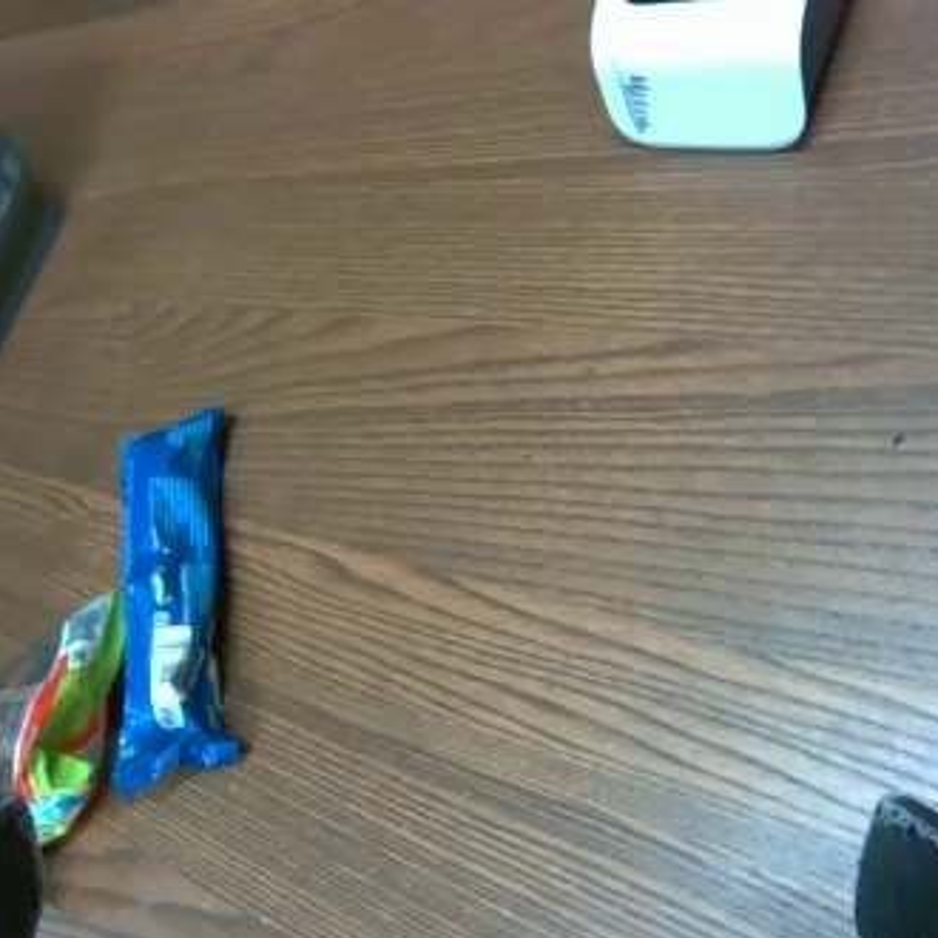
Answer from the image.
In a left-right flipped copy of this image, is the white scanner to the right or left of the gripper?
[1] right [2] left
2
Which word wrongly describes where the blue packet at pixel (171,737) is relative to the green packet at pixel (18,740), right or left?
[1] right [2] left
2
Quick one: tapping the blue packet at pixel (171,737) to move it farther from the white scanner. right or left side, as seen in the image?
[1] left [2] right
2
